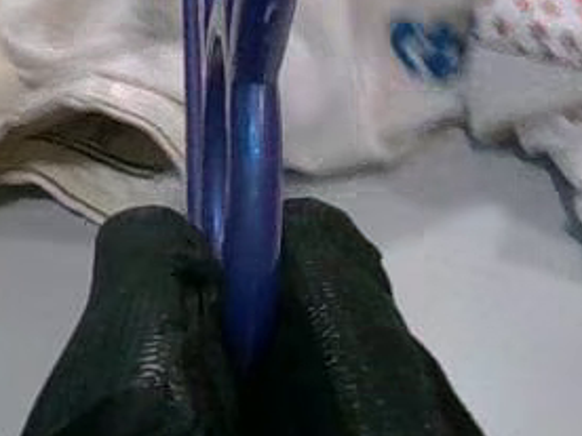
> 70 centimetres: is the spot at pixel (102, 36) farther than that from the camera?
no
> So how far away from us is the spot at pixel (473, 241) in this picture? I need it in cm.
The spot at pixel (473, 241) sits about 29.5 centimetres away.
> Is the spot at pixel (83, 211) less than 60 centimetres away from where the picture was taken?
yes
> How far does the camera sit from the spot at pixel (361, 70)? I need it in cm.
It's 31.7 centimetres away.
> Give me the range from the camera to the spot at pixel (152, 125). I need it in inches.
Around 11.1 inches.
